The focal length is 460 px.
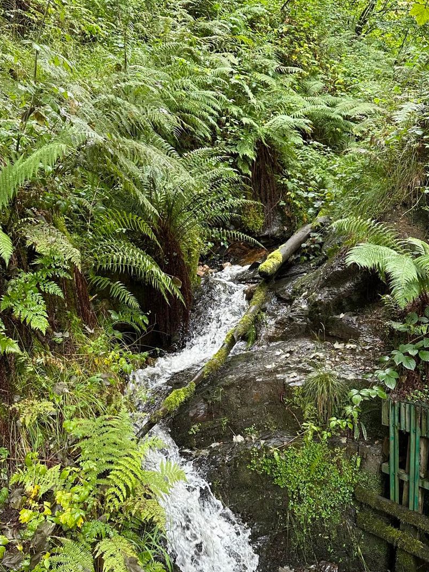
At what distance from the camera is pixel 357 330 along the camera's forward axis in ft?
15.3

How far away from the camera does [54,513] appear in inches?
108

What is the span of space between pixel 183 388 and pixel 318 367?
1285 mm

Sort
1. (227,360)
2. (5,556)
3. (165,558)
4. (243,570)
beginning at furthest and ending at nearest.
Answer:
(227,360), (243,570), (165,558), (5,556)

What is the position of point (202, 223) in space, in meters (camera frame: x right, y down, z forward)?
(-0.14, -0.75, 5.55)

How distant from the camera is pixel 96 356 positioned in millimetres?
3765

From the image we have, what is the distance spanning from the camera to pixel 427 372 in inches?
144

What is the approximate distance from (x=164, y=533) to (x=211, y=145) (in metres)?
5.32

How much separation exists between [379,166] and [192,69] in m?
2.91

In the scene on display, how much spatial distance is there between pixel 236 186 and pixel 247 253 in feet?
4.23

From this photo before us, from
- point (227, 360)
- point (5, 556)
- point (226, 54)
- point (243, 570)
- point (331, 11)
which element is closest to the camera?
point (5, 556)

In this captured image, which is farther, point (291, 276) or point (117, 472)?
point (291, 276)

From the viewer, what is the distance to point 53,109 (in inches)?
152

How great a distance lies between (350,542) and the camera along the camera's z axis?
3813 millimetres

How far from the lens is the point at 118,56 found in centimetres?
582

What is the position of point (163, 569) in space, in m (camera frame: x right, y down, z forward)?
(-0.33, 1.80, 2.87)

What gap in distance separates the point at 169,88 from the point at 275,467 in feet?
14.8

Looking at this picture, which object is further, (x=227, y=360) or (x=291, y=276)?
(x=291, y=276)

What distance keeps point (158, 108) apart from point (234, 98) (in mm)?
2802

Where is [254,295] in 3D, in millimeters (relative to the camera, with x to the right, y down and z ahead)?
(488, 124, 5550)

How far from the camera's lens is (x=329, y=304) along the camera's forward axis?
16.1 feet

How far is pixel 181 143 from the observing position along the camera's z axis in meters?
6.64

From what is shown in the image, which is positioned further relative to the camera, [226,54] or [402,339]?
[226,54]
